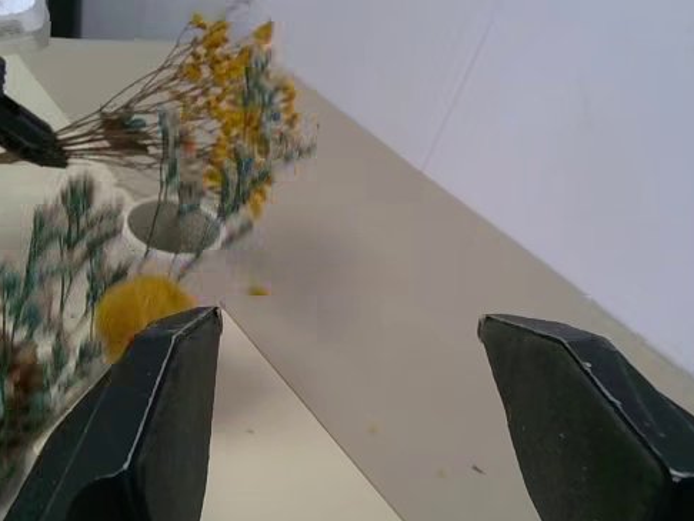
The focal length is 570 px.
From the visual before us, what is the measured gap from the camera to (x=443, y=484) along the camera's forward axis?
0.40 m

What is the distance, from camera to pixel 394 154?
0.84 m

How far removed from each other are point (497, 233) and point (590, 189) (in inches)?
5.79

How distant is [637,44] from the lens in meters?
0.57

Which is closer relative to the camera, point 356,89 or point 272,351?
point 272,351

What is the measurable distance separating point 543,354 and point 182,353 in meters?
0.05

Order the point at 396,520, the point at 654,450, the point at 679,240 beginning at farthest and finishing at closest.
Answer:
the point at 679,240 → the point at 396,520 → the point at 654,450

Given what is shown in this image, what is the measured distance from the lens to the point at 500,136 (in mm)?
692

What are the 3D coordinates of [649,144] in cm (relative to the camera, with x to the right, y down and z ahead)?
(29.8, -11.4, 57.8)

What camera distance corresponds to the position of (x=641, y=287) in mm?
603

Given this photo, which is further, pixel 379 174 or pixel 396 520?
pixel 379 174

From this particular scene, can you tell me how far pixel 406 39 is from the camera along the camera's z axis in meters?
0.76

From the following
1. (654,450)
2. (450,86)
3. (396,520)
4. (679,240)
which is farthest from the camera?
(450,86)

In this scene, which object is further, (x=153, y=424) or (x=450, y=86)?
(x=450, y=86)

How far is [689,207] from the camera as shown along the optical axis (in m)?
0.56

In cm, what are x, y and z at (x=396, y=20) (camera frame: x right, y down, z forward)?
(6.5, -32.1, 76.5)

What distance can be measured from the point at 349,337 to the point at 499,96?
36.9 cm

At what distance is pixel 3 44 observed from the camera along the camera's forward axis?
310 mm

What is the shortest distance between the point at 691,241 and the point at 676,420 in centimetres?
57.9

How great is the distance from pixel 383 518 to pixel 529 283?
0.40 metres

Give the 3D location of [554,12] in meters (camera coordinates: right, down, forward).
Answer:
(0.222, -0.266, 0.621)

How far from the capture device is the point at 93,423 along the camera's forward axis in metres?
0.06

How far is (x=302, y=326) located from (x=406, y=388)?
0.10 meters
